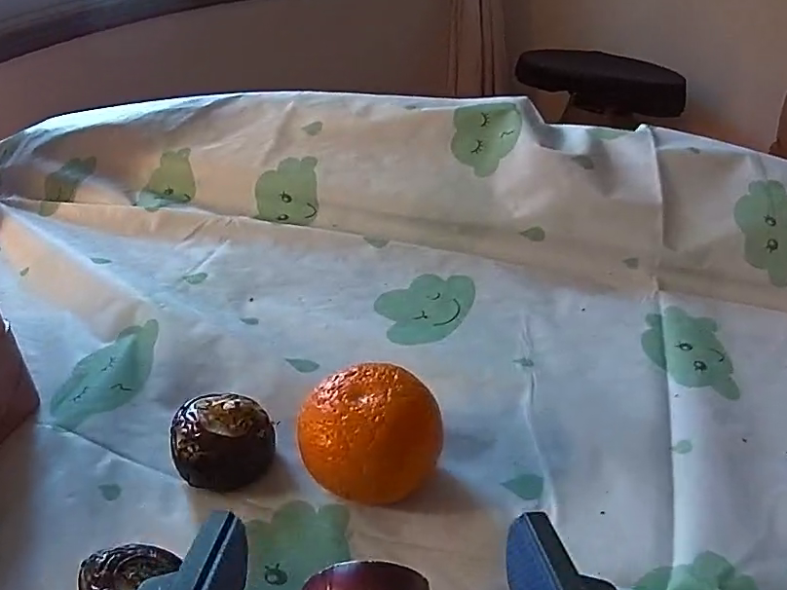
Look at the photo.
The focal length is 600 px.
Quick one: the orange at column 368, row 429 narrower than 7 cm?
Yes.
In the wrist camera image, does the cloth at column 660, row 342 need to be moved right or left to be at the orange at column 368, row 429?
Left.
